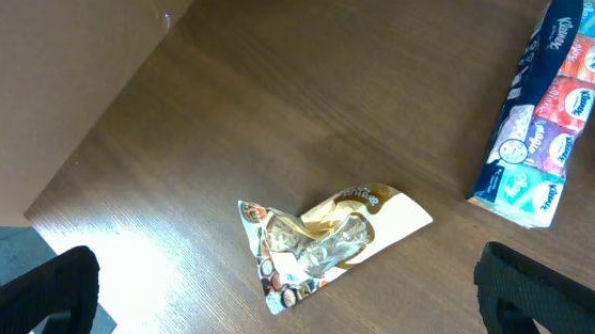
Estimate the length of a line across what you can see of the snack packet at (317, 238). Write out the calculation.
Actual span ≈ 19.9 cm
Edge pixels: (256, 257), (422, 208)
Span in pixels = √((422 − 256)² + (257 − 208)²) = 173 px
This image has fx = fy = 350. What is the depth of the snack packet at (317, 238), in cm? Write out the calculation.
Distance = focal length × actual span / span in pixels = 350 × 19.9 / 173 = 40.3 cm
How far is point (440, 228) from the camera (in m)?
0.409
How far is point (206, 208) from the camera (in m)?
0.482
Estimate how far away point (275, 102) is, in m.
0.506
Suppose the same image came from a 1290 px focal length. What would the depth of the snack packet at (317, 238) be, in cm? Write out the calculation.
Distance = focal length × actual span / span in pixels = 1290 × 19.9 / 173 = 148.4 cm
